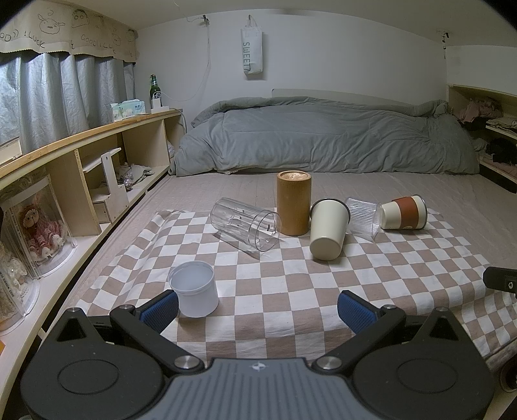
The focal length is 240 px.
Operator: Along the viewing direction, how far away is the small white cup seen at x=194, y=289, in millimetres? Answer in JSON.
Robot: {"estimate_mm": 291}
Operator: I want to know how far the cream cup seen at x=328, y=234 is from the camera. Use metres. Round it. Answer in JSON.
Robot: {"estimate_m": 0.39}
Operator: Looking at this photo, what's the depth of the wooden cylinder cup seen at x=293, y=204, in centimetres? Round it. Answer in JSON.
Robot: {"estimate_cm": 46}
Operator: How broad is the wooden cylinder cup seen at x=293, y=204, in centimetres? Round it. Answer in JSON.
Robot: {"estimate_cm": 7}
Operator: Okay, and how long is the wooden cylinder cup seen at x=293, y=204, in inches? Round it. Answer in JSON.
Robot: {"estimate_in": 5}
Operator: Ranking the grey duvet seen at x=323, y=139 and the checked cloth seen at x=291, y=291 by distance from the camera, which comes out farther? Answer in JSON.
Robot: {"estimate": "grey duvet"}
